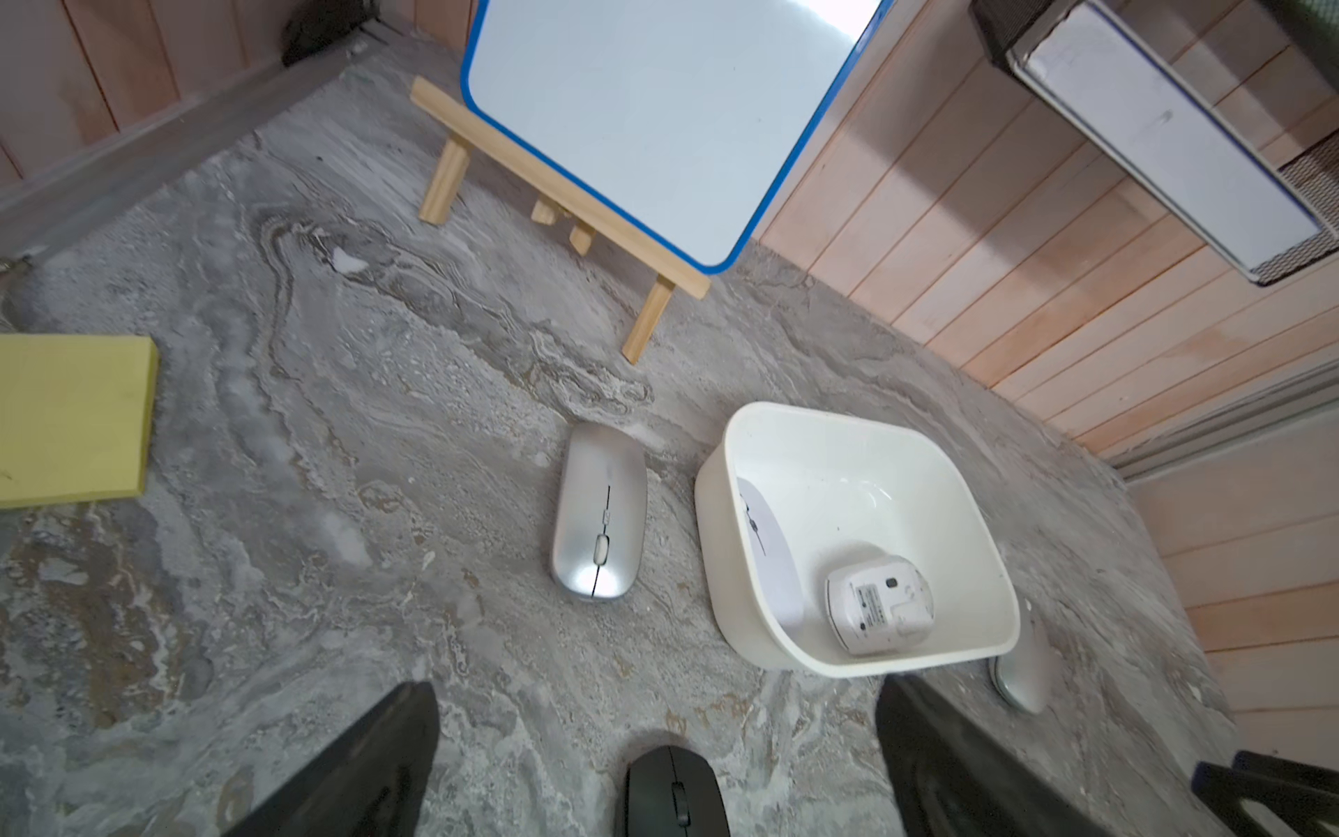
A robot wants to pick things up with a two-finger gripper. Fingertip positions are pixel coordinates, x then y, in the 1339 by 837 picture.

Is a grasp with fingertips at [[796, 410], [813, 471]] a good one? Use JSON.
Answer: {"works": true}

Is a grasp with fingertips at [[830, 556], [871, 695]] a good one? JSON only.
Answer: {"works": true}

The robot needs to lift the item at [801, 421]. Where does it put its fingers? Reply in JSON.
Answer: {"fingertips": [[824, 557], [862, 696]]}

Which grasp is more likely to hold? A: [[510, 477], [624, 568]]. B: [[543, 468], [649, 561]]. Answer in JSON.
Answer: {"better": "B", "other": "finger_hits_object"}

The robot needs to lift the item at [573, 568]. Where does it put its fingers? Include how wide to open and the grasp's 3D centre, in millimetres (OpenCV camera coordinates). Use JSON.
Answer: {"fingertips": [[538, 491], [652, 518]], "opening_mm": 76, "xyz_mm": [-38, 46, 297]}

